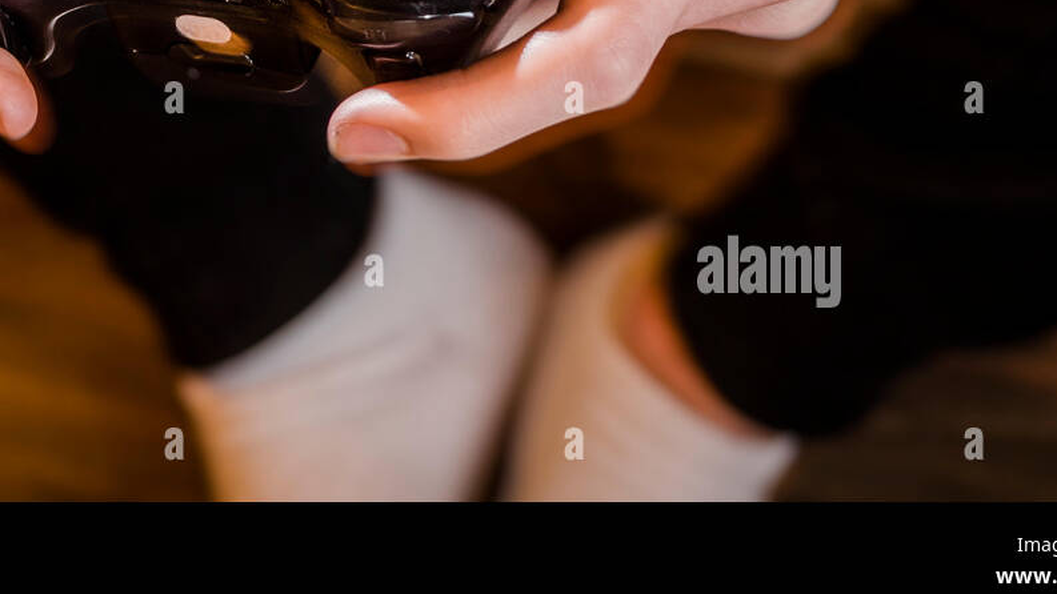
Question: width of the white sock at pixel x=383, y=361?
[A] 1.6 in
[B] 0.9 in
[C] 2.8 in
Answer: C

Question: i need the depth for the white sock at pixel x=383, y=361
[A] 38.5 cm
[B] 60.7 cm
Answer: B

